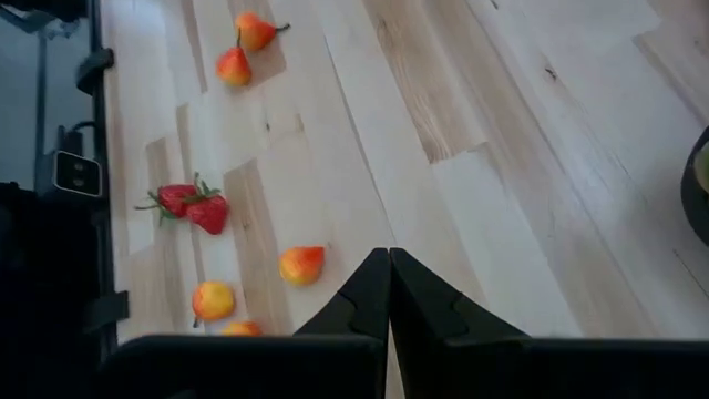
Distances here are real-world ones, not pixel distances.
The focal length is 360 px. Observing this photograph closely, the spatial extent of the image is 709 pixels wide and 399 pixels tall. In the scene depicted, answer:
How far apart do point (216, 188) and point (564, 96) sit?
276 millimetres

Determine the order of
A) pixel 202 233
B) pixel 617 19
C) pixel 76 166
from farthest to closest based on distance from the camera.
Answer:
pixel 76 166 → pixel 202 233 → pixel 617 19

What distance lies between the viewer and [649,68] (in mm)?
236

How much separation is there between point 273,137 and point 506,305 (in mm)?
232

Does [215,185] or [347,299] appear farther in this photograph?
[215,185]

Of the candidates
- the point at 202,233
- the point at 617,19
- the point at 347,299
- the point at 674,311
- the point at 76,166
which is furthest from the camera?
the point at 76,166

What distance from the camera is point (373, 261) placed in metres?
0.094

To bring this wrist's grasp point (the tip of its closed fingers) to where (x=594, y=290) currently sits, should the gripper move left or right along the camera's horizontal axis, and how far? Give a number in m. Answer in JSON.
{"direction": "right", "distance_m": 0.133}

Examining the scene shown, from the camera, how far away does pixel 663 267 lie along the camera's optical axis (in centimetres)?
20.7

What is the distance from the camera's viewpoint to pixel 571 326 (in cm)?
21.5

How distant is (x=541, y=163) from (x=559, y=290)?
0.084m

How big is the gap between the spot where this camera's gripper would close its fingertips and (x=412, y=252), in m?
0.153

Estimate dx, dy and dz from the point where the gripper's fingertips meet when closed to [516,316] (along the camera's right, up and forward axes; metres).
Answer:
(0.091, -0.054, 0.117)

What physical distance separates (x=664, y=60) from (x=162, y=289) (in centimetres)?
42.4

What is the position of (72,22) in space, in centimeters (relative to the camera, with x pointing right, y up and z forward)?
(-39.0, 24.7, 49.4)

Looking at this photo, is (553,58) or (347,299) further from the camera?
(553,58)

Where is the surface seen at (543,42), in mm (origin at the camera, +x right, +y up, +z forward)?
(139, 117, 264)

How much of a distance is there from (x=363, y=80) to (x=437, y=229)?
0.144m

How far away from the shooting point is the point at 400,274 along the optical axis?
0.281 ft

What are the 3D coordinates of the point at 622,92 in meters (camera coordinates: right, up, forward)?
(0.177, 0.072, 0.238)

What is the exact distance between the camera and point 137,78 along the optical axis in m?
0.415

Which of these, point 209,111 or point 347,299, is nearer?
point 347,299

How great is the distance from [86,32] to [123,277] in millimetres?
350

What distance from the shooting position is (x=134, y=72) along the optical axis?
0.421 meters

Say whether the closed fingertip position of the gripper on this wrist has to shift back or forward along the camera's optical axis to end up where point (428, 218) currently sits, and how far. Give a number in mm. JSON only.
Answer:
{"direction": "forward", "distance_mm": 151}

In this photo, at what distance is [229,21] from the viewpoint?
38.7cm

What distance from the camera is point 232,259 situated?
308mm
